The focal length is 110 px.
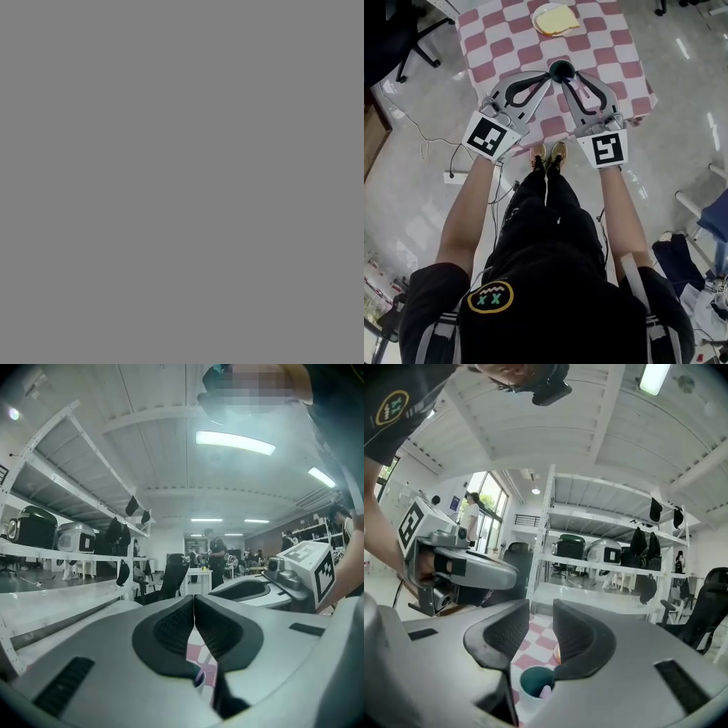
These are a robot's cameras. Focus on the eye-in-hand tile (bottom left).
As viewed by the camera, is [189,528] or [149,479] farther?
[189,528]

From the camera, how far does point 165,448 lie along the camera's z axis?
149.2 cm

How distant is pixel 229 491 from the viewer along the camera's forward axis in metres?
2.652

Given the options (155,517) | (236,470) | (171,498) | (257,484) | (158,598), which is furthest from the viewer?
(155,517)

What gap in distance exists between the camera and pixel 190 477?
2.275 m

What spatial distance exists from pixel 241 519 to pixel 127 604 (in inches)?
201.53

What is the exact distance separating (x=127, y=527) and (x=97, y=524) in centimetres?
49.7

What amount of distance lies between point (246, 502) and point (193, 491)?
1877mm

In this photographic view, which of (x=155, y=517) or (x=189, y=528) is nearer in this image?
(x=155, y=517)

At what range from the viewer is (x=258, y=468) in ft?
5.529

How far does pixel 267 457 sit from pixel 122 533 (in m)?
2.810

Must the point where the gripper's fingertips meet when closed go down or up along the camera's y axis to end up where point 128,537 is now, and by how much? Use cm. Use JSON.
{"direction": "up", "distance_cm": 14.7}

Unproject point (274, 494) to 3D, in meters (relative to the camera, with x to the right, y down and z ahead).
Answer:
(2.851, -1.607, 2.453)

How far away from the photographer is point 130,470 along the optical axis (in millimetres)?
1948

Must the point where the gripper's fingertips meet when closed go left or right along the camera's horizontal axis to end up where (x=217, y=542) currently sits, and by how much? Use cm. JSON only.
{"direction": "right", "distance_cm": 73.3}

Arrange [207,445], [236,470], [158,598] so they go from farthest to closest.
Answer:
[236,470] → [207,445] → [158,598]

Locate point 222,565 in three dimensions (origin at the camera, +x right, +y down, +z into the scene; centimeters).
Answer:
(86.7, 42.8, 220.8)

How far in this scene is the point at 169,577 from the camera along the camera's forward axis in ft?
3.939

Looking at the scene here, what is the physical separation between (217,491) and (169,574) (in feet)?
8.599

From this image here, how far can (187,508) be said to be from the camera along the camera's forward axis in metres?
3.741

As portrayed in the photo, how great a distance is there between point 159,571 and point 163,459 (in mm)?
4783

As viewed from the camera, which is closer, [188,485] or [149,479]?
[149,479]

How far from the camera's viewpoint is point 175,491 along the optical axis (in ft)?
8.969

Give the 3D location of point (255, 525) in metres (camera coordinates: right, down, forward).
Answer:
(3.691, -1.059, 4.658)

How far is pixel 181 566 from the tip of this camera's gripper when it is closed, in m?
1.209

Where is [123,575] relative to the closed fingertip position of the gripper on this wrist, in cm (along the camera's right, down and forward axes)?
(-66.4, 26.6, 98.6)

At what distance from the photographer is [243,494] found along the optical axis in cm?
263.5
